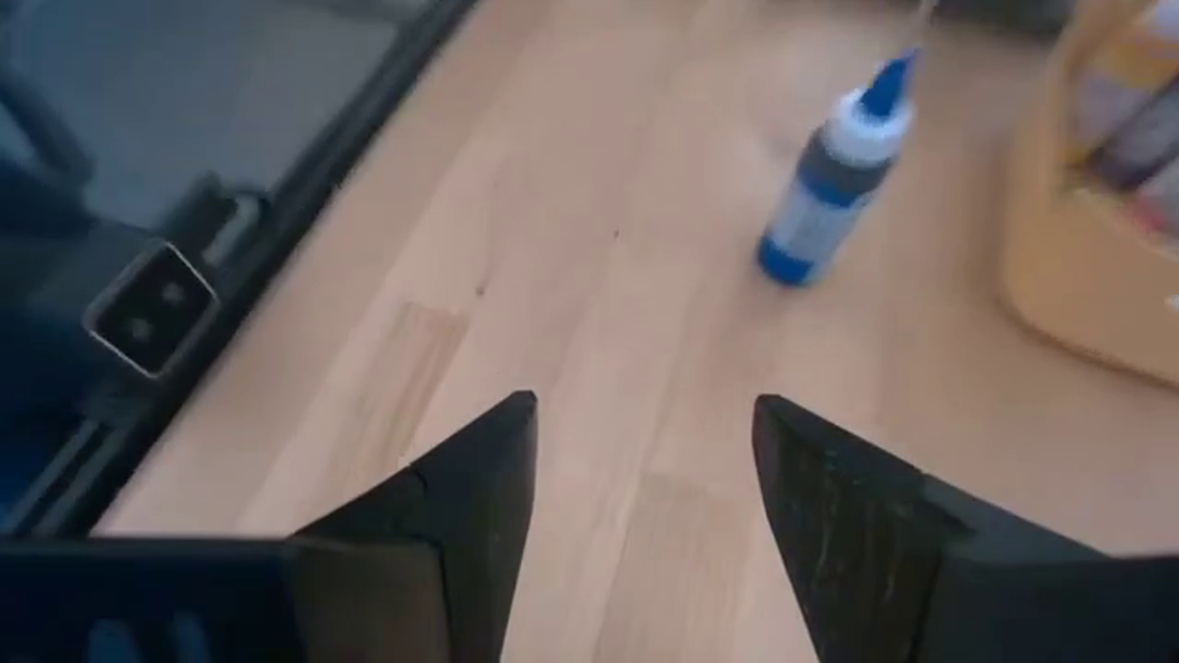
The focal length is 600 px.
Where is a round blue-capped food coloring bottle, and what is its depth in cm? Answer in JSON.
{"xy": [853, 148], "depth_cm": 23.1}
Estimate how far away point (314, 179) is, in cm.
30.2
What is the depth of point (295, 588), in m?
0.036
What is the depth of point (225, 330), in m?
0.256
